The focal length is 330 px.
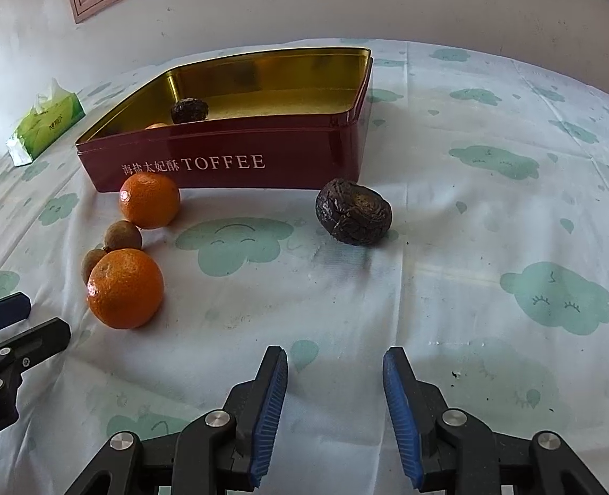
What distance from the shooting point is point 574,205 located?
171mm

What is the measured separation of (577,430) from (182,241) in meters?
0.23

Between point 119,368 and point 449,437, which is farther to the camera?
point 119,368

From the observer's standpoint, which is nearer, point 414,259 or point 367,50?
point 414,259

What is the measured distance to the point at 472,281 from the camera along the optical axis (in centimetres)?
14.3

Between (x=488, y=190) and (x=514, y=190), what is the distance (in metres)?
0.02

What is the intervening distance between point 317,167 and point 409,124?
0.12 m

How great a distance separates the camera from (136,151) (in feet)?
0.69

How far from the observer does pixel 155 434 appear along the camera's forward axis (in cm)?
11.2

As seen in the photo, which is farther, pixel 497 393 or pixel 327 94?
pixel 327 94

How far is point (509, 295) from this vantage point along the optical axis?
134mm

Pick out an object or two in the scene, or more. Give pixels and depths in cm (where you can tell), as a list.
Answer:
- green tissue pack [45, 122]
- red toffee tin [229, 167]: 20.6 cm
- dark wrinkled fruit [189, 110]: 28.1 cm

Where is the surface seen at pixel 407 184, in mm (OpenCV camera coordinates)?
(65, -41, 198)

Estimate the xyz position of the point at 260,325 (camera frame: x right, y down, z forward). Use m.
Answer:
(-0.020, 0.035, 0.143)

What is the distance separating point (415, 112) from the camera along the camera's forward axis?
0.895 feet

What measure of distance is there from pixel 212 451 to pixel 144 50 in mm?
975

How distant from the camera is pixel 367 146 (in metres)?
0.23

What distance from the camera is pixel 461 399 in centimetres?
10.7
